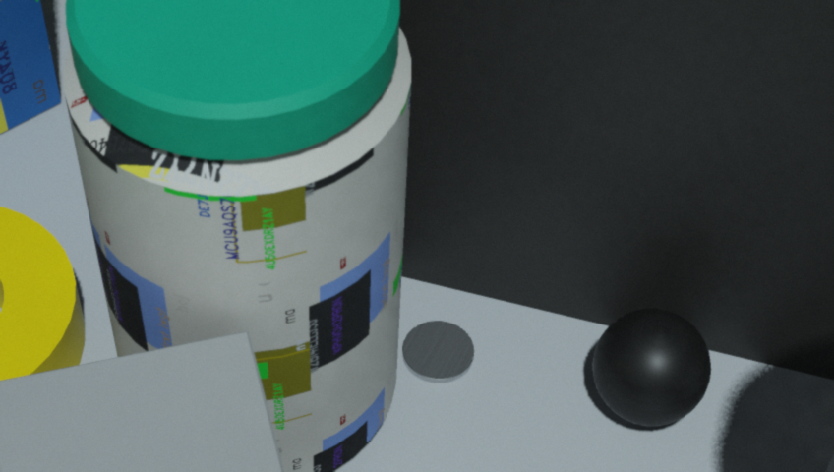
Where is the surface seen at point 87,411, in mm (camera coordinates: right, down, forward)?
(-66, 35, 300)

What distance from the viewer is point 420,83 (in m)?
0.364

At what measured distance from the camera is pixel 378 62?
287 millimetres

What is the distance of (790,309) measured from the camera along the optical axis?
1.280 ft

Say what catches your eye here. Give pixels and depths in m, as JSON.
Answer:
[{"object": "ball", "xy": [651, 367], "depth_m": 0.374}]

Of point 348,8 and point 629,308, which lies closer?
point 348,8

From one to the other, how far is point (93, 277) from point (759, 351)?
18.4 cm

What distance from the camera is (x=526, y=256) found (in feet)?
1.320

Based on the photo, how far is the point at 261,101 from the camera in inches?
10.85

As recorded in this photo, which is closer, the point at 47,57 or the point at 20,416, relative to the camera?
the point at 20,416

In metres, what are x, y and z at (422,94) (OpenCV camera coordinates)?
(0.001, -0.034, 0.367)

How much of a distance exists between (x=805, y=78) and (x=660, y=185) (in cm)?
5.1

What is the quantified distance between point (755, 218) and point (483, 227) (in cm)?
7.2

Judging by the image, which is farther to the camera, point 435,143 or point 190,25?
point 435,143

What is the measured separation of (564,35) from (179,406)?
0.120 meters

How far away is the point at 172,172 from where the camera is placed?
288mm

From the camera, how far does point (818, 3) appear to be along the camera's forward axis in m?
0.315

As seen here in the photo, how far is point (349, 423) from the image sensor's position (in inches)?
14.41
